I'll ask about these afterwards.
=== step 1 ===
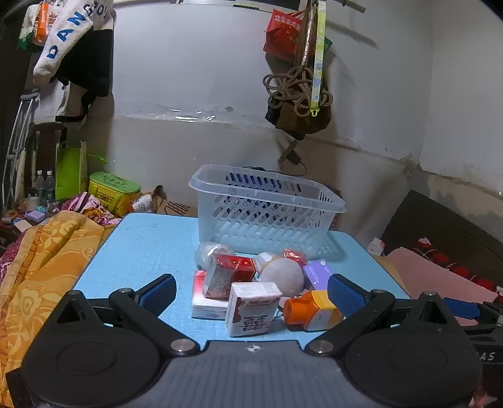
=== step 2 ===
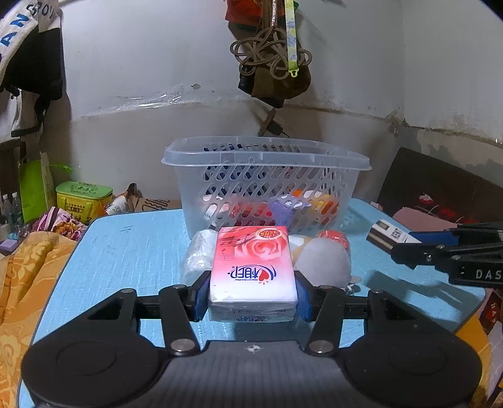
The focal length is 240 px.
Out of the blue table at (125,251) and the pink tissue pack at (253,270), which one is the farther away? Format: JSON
{"result": "blue table"}
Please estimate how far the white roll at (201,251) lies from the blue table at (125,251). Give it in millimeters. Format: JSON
{"result_mm": 151}
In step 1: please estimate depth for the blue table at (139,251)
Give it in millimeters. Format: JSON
{"result_mm": 380}
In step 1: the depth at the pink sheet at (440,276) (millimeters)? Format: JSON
{"result_mm": 692}
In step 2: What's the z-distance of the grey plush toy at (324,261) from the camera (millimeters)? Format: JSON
{"result_mm": 209}
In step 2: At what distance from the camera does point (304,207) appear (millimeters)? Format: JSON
{"result_mm": 310}
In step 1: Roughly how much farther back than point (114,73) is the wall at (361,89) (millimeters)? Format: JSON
{"result_mm": 133}
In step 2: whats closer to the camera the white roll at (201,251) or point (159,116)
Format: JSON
{"result": "white roll at (201,251)"}
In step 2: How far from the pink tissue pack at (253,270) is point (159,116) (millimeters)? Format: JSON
{"result_mm": 983}
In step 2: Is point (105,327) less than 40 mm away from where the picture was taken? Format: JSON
{"result": false}
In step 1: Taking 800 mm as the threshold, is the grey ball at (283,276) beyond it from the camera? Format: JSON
{"result": false}
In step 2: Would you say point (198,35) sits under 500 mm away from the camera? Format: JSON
{"result": false}
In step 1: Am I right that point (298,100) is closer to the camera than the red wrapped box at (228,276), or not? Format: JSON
{"result": false}
